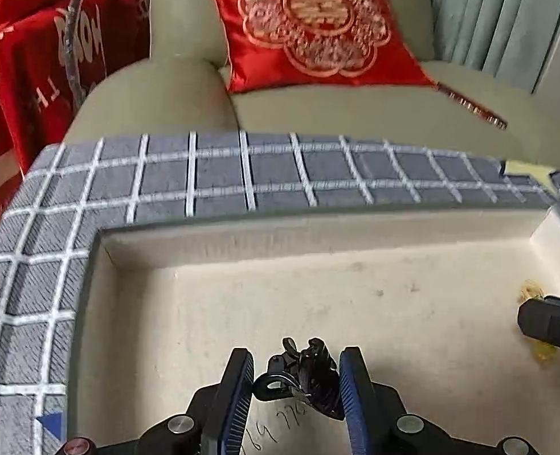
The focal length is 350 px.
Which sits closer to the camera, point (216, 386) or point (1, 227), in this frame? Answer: point (216, 386)
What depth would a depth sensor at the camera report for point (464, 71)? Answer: roughly 73.7 cm
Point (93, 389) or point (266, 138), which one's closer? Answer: point (93, 389)
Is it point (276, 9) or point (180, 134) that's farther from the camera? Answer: point (276, 9)
